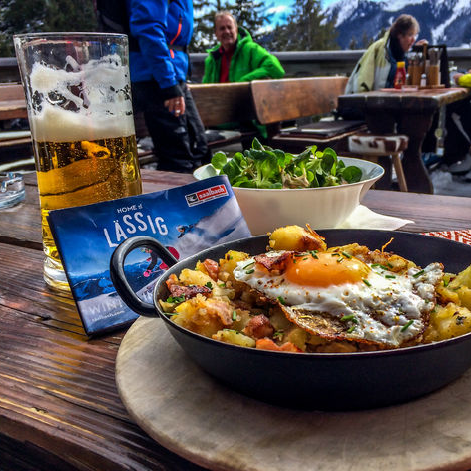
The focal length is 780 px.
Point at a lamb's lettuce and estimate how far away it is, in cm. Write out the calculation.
Location: (283, 169)
Edge pixels: (212, 165), (361, 171)
Apparent size = √((361 − 212)² + (171 − 165)²) = 149 px
Physical size ≈ 14.5 cm
Distance = focal length × physical size / apparent size = 780 × 14.5 / 149 = 75.9 cm
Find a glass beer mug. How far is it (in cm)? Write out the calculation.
Location: (78, 123)
Edge pixels: (68, 288), (76, 33)
Apparent size = √((76 − 68)² + (288 − 33)²) = 255 px
Physical size ≈ 20.4 cm
Distance = focal length × physical size / apparent size = 780 × 20.4 / 255 = 62.4 cm
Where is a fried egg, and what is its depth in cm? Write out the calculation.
Location: (345, 295)
Edge pixels: (234, 271), (429, 311)
Apparent size = √((429 − 234)² + (311 − 271)²) = 199 px
Physical size ≈ 12.9 cm
Distance = focal length × physical size / apparent size = 780 × 12.9 / 199 = 50.6 cm
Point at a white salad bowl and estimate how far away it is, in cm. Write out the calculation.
Location: (300, 201)
Edge pixels: (197, 179), (382, 175)
Apparent size = √((382 − 197)² + (179 − 175)²) = 185 px
Physical size ≈ 16.9 cm
Distance = focal length × physical size / apparent size = 780 × 16.9 / 185 = 71.3 cm
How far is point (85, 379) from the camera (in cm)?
52.3
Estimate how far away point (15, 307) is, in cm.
62.6
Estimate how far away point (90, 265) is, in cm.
58.3
